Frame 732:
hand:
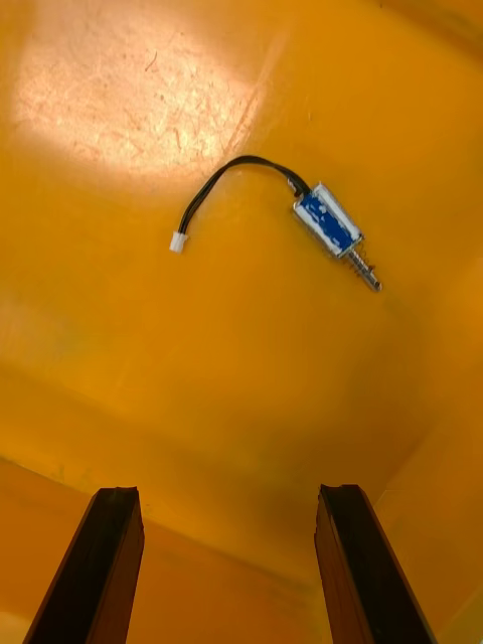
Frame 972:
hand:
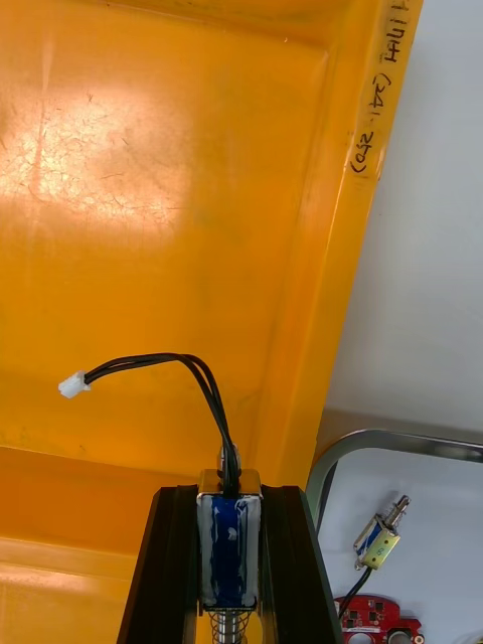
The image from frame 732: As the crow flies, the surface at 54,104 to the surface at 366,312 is 0.163 m.
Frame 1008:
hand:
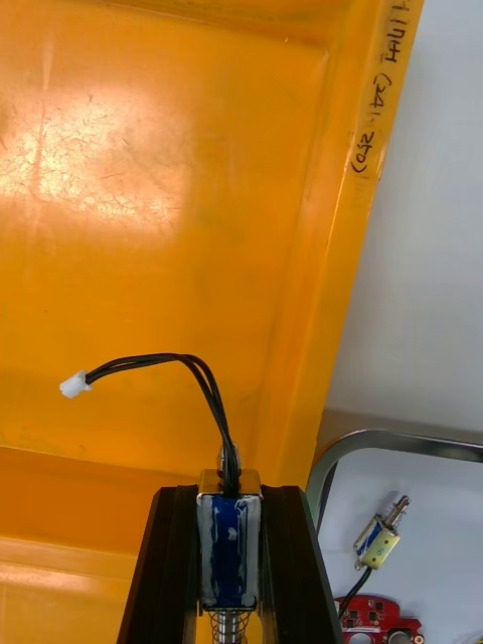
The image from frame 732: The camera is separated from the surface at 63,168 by 0.171 m.
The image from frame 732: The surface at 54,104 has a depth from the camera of 0.164 m.
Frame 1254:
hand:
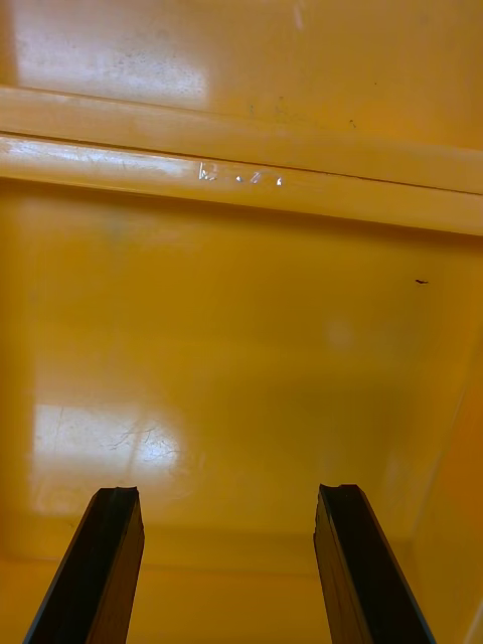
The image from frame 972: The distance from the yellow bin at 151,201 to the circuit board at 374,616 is 0.324 m.
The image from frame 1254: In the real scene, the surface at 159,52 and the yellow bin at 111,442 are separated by 0.227 m, point to point.
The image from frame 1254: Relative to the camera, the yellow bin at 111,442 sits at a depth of 0.259 m.
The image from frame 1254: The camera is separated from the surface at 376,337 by 0.240 m.
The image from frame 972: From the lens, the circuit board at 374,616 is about 0.282 m away.
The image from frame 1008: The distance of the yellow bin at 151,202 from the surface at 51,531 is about 0.185 m.
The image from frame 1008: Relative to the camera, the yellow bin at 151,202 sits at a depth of 0.227 m.
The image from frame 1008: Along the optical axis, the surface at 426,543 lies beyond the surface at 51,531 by 0.070 m.
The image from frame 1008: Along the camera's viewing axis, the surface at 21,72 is 0.212 m out.
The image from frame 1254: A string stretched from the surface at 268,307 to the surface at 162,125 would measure 0.120 m.
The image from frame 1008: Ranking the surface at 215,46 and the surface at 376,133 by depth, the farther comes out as the surface at 215,46.
